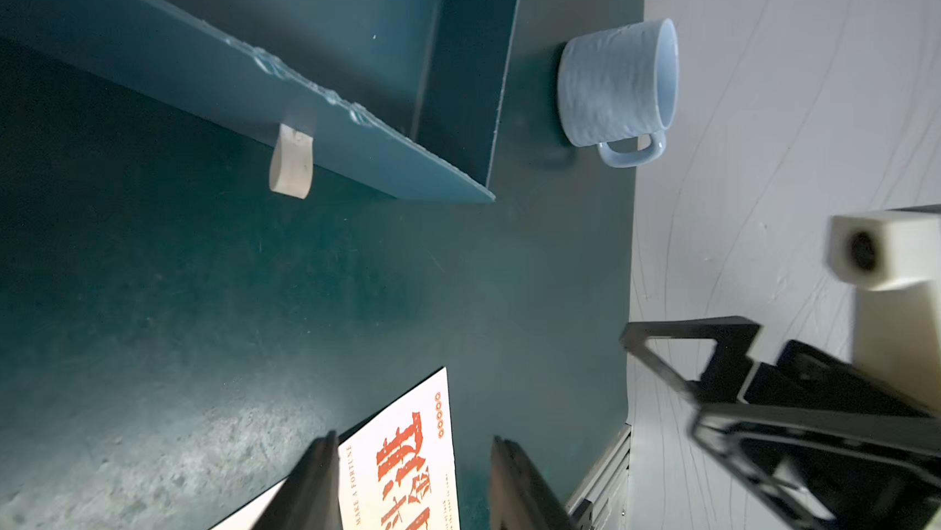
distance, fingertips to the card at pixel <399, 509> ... 0.185 m
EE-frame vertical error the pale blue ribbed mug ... up: 0.065 m
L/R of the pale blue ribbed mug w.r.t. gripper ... right
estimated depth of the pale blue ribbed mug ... 0.325 m
